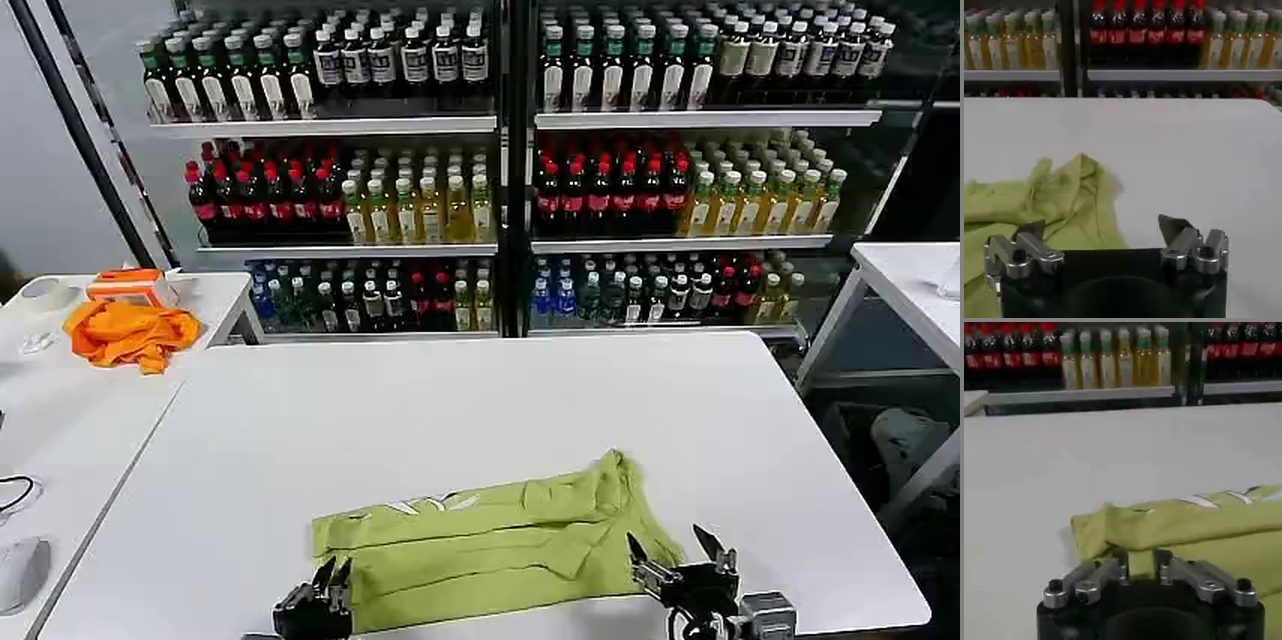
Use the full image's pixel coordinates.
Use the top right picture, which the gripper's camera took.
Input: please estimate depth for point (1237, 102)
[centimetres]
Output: 67.1
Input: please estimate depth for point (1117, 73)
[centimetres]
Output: 111.7
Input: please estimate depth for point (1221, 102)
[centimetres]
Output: 66.6
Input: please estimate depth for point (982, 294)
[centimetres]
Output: 23.8
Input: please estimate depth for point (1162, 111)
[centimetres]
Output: 61.6
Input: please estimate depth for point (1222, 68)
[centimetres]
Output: 114.1
